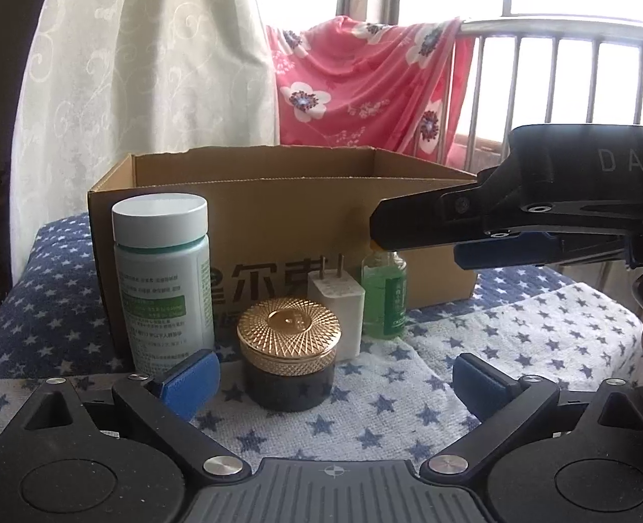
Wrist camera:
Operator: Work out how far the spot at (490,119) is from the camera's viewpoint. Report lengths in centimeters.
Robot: About 113.3 centimeters
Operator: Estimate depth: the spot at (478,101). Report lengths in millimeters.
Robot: About 1143 millimeters
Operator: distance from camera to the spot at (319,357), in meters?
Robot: About 0.187 meters
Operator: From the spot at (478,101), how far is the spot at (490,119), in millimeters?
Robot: About 78 millimeters
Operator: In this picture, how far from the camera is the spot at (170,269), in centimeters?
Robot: About 16.8 centimeters
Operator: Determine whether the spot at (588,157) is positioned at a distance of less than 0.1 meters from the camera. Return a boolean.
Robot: True
